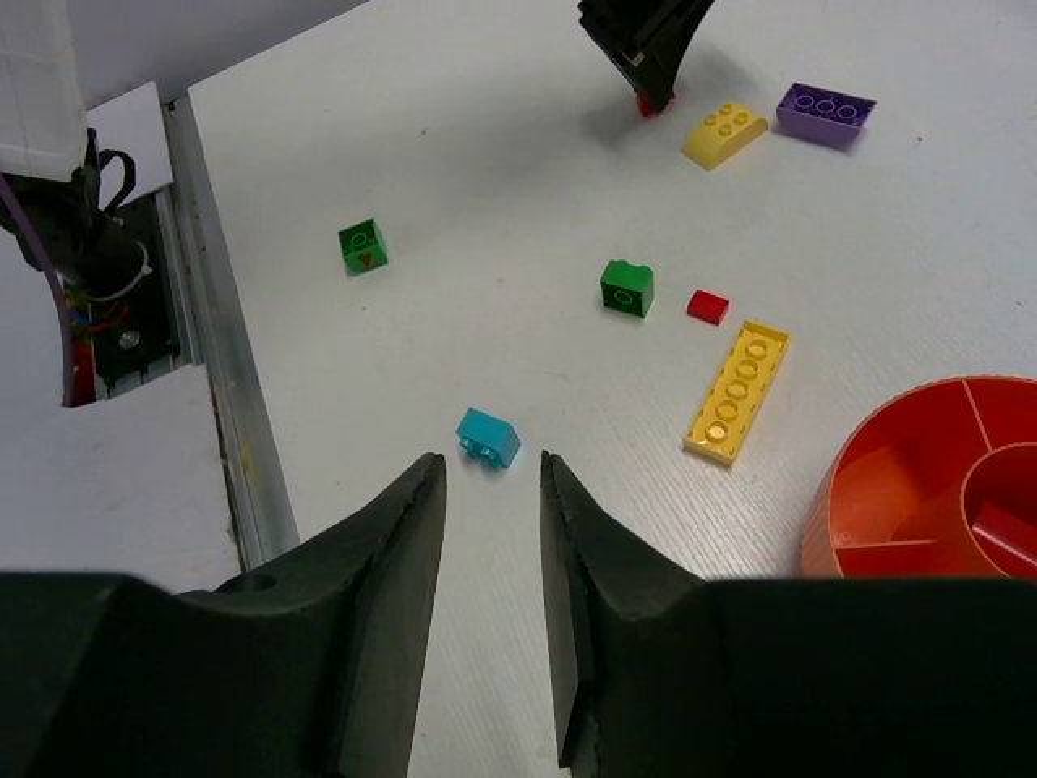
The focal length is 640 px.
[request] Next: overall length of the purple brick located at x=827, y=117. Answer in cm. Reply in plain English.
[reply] Maybe 6.4 cm.
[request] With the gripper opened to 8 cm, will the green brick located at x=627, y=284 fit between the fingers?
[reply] yes
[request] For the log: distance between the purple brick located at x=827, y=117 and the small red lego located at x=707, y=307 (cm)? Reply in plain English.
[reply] Straight line: 18.8 cm.
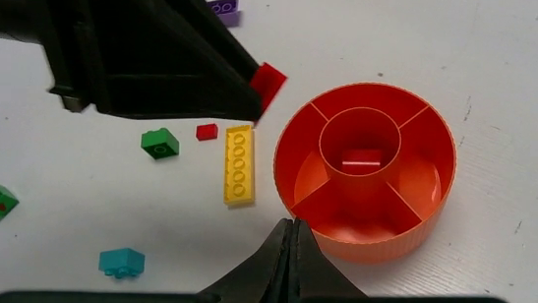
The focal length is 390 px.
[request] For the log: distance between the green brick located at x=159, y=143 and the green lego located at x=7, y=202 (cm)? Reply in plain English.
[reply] Straight line: 21.4 cm.
